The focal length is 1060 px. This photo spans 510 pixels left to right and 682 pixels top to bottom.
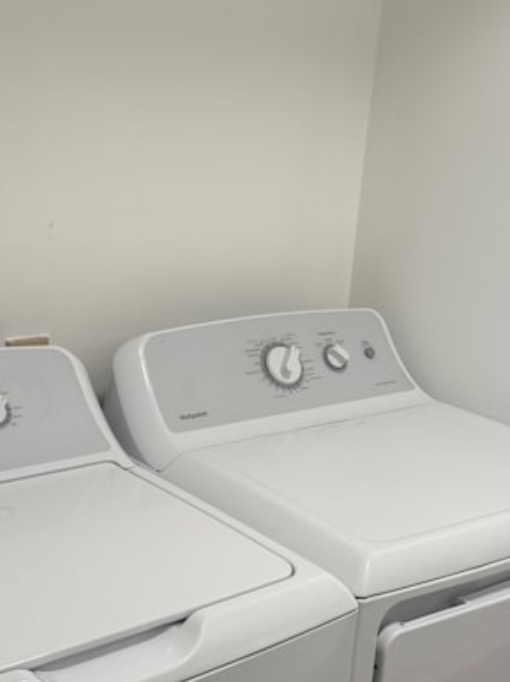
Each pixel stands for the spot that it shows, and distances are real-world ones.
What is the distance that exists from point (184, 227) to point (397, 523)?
0.71 metres

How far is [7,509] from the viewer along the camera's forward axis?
1.33m

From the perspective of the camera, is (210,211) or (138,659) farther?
(210,211)

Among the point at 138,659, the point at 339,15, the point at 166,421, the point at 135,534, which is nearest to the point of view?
the point at 138,659

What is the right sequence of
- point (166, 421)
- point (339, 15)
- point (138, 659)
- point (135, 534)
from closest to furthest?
point (138, 659) < point (135, 534) < point (166, 421) < point (339, 15)

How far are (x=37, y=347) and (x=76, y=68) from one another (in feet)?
1.40

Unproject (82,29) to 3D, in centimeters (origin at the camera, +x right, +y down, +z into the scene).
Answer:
(-26, -46, 163)

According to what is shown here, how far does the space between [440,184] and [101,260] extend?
0.61 m

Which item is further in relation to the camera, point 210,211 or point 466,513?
point 210,211

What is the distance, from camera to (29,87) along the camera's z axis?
159 centimetres

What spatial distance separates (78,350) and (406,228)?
0.64 m

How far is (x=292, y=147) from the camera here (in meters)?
1.93

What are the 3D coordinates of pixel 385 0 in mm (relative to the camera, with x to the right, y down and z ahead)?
(236, -611, 1981)

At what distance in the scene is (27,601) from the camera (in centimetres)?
109

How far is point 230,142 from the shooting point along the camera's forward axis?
1844mm

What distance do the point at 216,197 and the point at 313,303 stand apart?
316 millimetres

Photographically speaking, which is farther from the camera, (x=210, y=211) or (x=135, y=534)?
(x=210, y=211)

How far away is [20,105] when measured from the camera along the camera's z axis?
1.58 m

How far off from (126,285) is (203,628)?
0.82 meters

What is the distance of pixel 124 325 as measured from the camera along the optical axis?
179 centimetres

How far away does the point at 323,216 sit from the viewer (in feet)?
6.60

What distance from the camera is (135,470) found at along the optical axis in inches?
59.2

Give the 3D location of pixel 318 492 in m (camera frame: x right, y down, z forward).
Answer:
(0.09, 0.21, 1.44)
